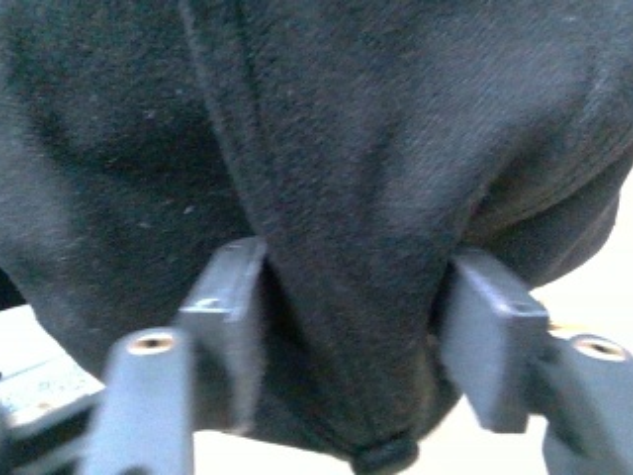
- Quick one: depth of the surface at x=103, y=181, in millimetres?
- roughly 104 mm
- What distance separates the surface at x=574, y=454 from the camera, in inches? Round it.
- roughly 2 in
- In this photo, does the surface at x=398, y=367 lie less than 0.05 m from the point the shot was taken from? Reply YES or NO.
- NO
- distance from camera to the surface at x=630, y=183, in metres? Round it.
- roughly 0.41 m
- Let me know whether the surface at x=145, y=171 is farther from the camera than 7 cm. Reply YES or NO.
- YES
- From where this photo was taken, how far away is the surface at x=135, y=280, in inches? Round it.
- roughly 4 in
